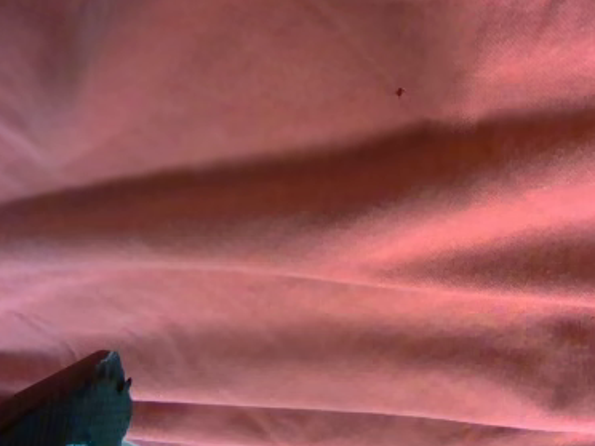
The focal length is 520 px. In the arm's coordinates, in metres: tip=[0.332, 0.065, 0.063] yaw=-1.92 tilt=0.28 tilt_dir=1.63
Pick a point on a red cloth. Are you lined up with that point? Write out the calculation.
Red cloth: at (375, 266)
Going straight down, the gripper lands at: (431, 187)
Gap right in the image ≈ -0.016 m
Gap up in the image ≈ -0.034 m
Image right, in the arm's axes = (cos(yaw), sin(yaw)) = (cos(-1.92), sin(-1.92)) = (-0.342, -0.940)
Image up, in the arm's axes = (-sin(yaw), cos(yaw)) = (0.940, -0.342)
Move = gap right × image right + gap up × image up = -0.016 × (-0.342, -0.940) + (-0.034) × (0.940, -0.342) = (-0.026, 0.027) m
New position = tip + move = (0.332, 0.065) + (-0.026, 0.027) = (0.306, 0.092) m
Distance to move = √((-0.026)² + 0.027²) = 0.037 m
Lined up (within 0.02 m)? 0.037 ≥ 0.02, so no
